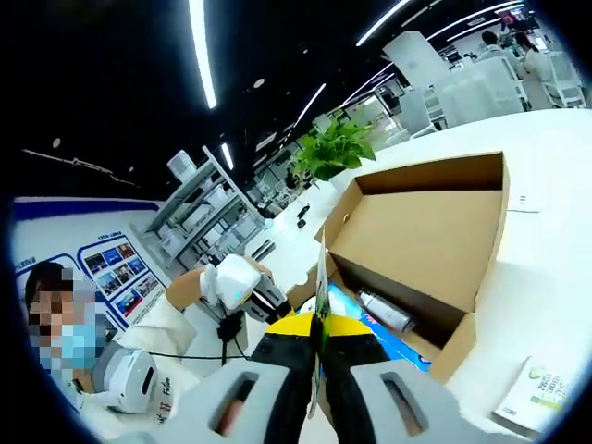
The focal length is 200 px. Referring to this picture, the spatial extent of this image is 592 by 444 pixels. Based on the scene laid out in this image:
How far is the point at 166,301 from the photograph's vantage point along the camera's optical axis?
1.301ft

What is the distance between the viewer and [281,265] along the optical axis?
77.5 cm

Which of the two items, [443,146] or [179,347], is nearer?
[179,347]

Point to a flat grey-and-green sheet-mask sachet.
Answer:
(321, 277)

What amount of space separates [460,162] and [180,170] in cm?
279.6

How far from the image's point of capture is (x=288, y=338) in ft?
0.267

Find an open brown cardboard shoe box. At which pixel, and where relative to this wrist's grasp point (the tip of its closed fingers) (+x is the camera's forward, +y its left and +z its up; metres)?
[416,231], offset (0.096, -0.122, 0.048)

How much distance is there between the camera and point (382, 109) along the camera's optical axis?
440.2 cm

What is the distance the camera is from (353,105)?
4577 mm

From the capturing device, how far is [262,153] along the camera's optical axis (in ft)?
16.563

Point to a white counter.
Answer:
(546, 277)

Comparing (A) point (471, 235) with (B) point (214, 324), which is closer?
(A) point (471, 235)

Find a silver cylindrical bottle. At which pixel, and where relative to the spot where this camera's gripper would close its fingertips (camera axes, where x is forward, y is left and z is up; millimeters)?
(386,312), offset (117, -94, -68)

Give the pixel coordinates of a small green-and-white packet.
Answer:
(536, 392)

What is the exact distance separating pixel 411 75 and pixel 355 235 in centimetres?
549.2

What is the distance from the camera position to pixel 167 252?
232.4cm

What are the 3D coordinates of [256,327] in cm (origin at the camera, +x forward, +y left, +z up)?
(49.5, 16.0, -29.7)

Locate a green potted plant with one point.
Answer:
(335,149)

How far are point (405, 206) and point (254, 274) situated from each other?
9.82 inches

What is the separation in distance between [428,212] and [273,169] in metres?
5.282

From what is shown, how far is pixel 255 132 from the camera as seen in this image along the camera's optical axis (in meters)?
4.550

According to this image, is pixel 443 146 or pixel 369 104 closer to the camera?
pixel 443 146

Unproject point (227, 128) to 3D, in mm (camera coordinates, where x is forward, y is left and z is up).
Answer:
(3442, 1775, 2042)
